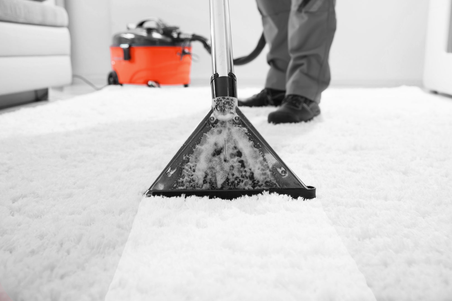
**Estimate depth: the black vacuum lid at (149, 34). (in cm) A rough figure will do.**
277 centimetres

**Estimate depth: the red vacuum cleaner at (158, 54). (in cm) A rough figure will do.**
280 centimetres

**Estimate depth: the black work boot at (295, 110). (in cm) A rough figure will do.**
177 centimetres

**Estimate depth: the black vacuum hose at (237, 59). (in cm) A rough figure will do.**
218 centimetres

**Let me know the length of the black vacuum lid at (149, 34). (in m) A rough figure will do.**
0.36 metres

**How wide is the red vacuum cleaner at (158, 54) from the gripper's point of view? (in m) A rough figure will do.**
0.35 metres

